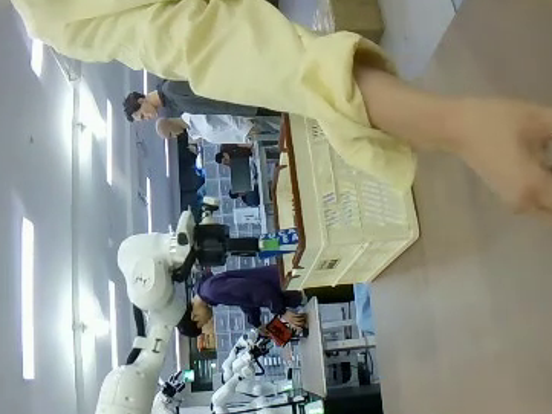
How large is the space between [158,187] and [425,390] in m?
5.994

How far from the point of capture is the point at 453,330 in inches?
30.71

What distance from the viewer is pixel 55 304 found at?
3.720 meters

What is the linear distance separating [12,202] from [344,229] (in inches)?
112.43

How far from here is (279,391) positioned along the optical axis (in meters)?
3.667

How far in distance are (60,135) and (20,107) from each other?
29.15 inches

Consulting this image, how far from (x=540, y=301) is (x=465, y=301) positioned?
0.202 metres

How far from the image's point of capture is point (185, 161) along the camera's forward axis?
6716 millimetres

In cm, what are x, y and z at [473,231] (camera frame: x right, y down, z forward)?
(26.3, 2.8, 70.5)

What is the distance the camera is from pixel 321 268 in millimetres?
1063

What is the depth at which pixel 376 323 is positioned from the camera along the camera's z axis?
1212 millimetres

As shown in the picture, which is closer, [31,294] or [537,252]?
[537,252]

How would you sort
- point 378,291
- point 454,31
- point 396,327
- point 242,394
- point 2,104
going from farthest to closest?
point 242,394
point 2,104
point 378,291
point 396,327
point 454,31

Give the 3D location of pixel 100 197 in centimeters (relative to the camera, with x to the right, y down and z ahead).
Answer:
(-162.9, -10.5, 496.6)

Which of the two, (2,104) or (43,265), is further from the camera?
(43,265)

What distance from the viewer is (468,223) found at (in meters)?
0.717

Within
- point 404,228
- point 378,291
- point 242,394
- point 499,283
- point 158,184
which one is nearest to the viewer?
point 499,283

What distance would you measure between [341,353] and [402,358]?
2.971 meters

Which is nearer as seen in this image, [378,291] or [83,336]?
[378,291]

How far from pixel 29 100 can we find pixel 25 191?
2.219ft

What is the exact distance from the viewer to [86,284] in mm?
4411

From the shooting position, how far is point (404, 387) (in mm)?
1026

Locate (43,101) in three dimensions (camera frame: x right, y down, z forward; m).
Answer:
(-1.698, -0.812, 3.798)
